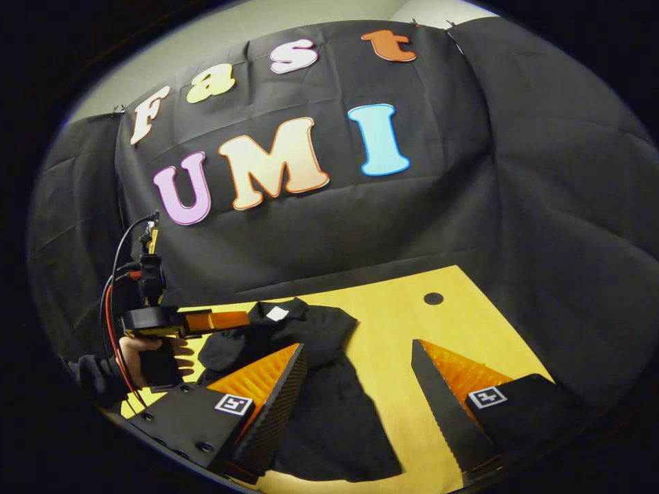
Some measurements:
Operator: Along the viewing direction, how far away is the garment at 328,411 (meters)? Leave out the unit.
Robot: 0.278
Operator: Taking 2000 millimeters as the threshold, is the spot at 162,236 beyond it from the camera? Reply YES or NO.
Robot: NO
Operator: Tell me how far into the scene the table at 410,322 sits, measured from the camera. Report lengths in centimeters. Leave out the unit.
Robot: 45.9
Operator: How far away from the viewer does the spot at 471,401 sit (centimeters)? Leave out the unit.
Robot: 5.3
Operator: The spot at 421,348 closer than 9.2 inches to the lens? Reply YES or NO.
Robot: YES
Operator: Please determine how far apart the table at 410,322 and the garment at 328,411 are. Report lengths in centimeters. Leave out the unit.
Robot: 28.5
